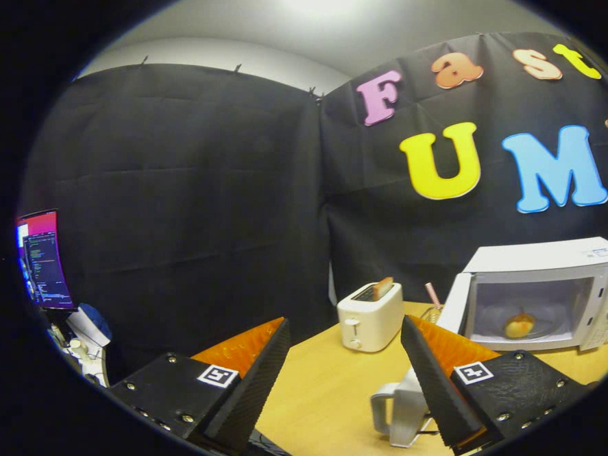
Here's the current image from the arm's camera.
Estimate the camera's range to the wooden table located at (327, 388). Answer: ~14 inches
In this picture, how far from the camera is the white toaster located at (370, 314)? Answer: ~18 inches
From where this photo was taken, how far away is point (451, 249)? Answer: ~26 inches
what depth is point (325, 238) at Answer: ~42 inches
